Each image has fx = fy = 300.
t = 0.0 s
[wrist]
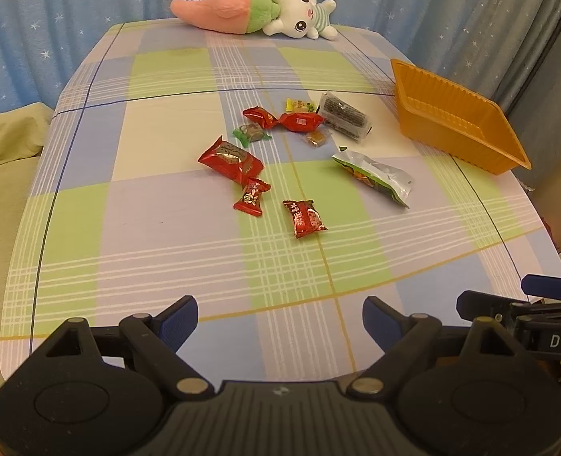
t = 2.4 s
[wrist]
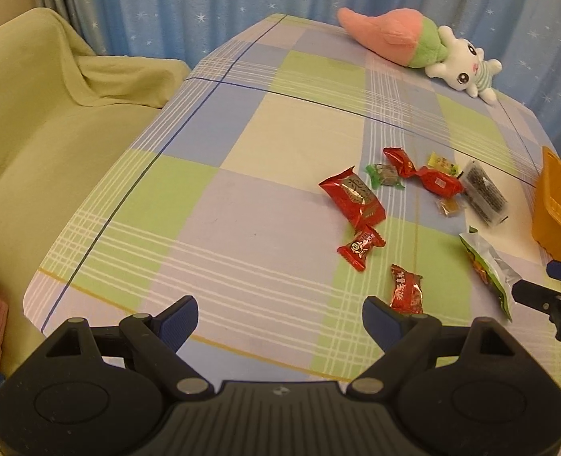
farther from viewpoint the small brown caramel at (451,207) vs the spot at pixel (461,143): the spot at pixel (461,143)
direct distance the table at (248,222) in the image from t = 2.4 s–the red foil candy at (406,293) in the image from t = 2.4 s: 6.3 inches
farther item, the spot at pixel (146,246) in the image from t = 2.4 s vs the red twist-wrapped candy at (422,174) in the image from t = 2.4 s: the red twist-wrapped candy at (422,174) in the image from t = 2.4 s
